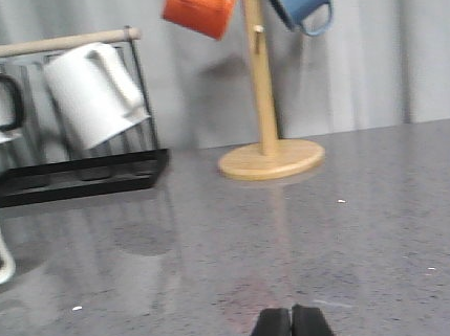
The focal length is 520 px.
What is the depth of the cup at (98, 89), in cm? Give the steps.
True size ≈ 8.4 cm
Edges: (60, 109), (128, 75)
Apparent size = √((128 - 60)² + (109 - 75)²) = 76 px
Depth = focal length × true size / apparent size = 520 × 8.4 / 76 = 57.5 cm
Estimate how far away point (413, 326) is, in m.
0.31
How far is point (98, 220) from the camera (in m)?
0.54
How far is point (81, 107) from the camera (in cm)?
57.3
